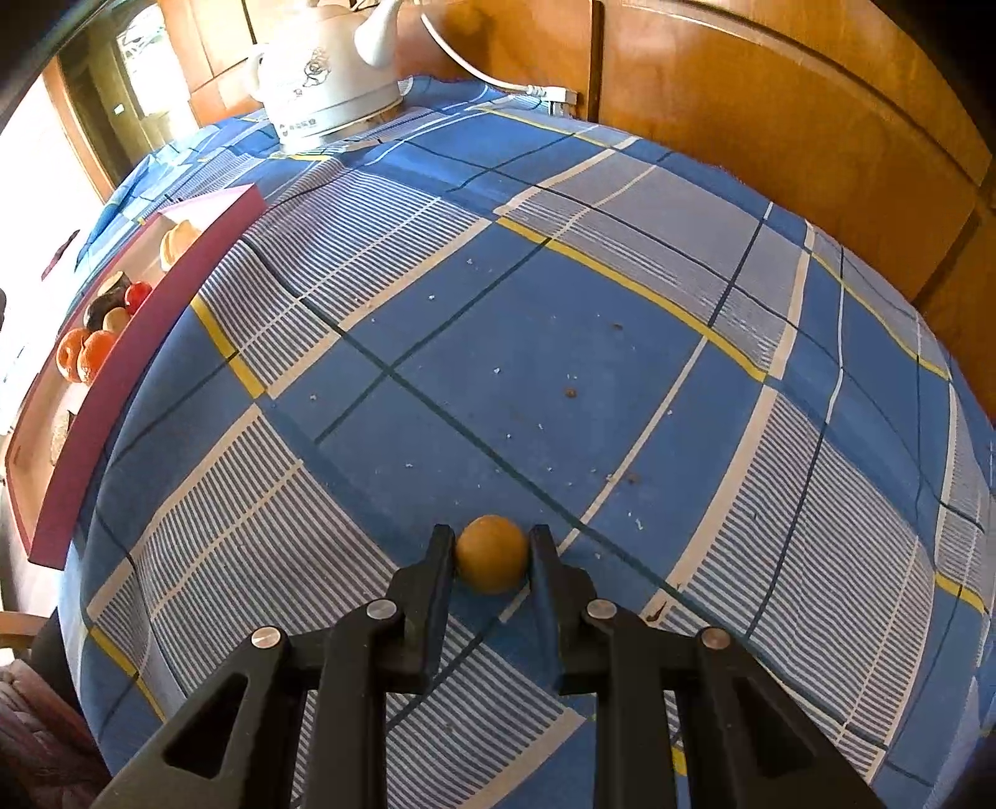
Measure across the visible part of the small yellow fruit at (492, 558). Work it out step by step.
Actual size ≈ 2.5 cm
Edge pixels: (492, 514), (492, 595)
Apparent size = 595 - 514 = 81 px
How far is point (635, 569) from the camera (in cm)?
11.8
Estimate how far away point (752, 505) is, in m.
0.123
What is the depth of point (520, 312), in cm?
16.6
